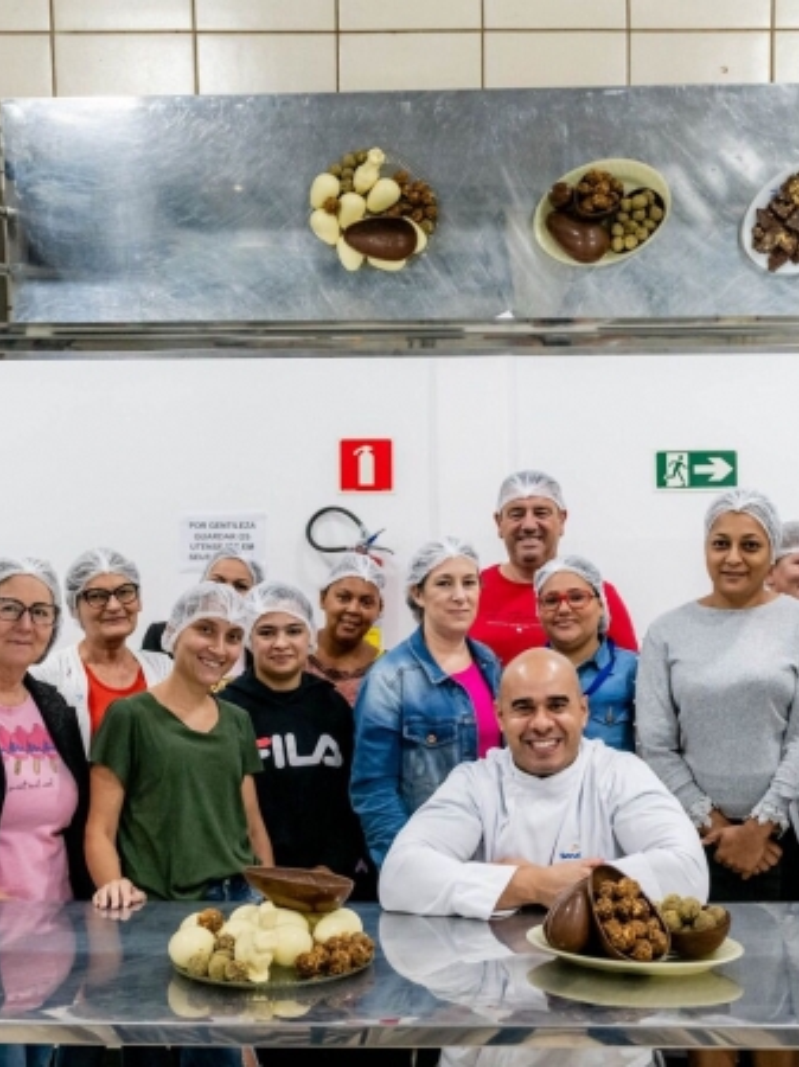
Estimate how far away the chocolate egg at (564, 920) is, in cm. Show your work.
Edge pixels: (582, 878), (582, 953)
Physical span ≈ 11.0 cm
Apparent span = 953 - 878 = 75 px
Focal length ≈ 1410 px
Distance = focal length × physical span / apparent span = 1410 × 11.0 / 75 = 206.8 cm
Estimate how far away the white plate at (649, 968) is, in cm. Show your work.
Edge pixels: (526, 939), (744, 952)
Physical span ≈ 31.6 cm
Apparent span = √((744 - 526)² + (952 - 939)²) = 218 px
Distance = focal length × physical span / apparent span = 1410 × 31.6 / 218 = 204.4 cm
